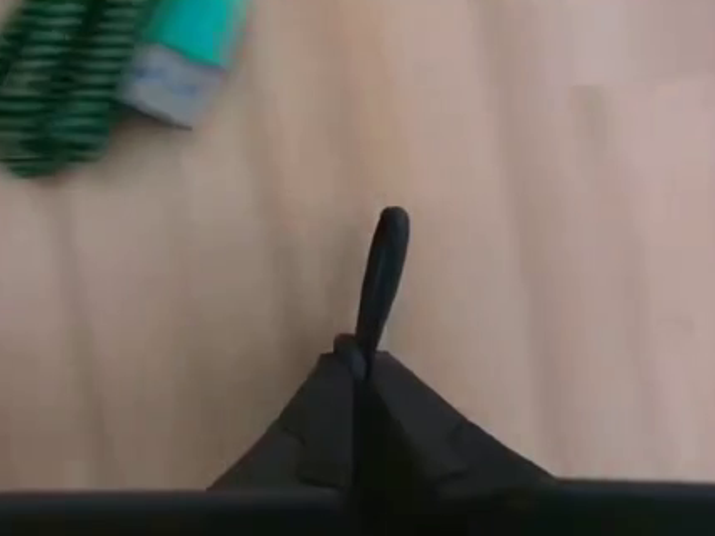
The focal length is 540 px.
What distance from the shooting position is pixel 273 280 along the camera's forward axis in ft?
0.385

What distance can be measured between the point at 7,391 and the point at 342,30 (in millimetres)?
104

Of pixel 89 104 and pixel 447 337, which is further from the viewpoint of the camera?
pixel 447 337

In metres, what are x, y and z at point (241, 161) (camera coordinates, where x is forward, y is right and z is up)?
(0.116, -0.025, 0.023)

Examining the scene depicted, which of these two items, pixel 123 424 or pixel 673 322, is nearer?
pixel 123 424

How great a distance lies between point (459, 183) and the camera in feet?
0.434

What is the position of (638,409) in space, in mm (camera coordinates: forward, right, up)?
(146, 72, -37)

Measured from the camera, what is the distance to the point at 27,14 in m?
0.094

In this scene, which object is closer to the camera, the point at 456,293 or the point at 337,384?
the point at 337,384

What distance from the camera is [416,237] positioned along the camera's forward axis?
12.8 centimetres

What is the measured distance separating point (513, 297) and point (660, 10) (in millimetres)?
87

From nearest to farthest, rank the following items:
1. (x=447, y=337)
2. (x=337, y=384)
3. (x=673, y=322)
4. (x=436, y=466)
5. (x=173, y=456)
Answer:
(x=436, y=466) → (x=337, y=384) → (x=173, y=456) → (x=447, y=337) → (x=673, y=322)

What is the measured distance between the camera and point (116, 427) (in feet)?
0.348

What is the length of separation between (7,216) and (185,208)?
0.035 metres

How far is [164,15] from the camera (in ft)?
0.332

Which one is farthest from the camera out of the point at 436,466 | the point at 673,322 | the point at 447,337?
the point at 673,322

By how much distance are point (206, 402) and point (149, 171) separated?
5.0 cm

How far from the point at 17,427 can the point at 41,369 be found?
12 mm

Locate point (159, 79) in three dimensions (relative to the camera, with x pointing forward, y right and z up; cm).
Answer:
(10.2, -3.8, 3.6)

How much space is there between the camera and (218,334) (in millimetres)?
113

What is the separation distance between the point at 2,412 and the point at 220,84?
80mm

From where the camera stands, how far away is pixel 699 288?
15.3 cm

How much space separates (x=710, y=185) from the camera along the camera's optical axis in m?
0.156
